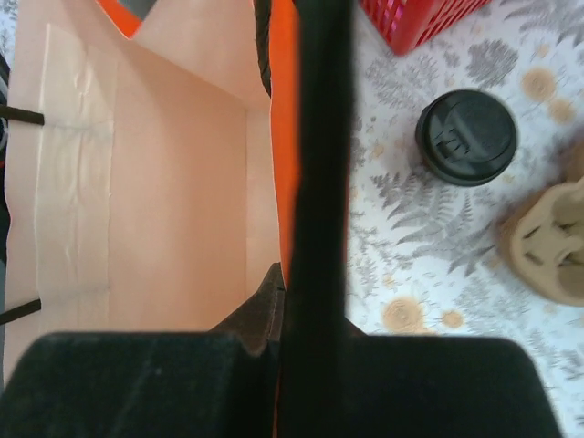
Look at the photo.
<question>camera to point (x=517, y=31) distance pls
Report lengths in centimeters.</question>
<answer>Roughly 42.2 centimeters from the viewpoint.</answer>
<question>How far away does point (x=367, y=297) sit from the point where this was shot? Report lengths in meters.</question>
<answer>Depth: 0.410 meters.</answer>
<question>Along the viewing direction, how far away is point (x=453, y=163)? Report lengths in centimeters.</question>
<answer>Close to 31.3 centimeters.</answer>
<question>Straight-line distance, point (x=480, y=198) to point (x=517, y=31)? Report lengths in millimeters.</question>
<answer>Close to 207 millimeters.</answer>
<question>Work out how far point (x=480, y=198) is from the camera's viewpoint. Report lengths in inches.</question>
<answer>16.1 inches.</answer>
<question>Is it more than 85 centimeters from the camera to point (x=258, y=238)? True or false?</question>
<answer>false</answer>
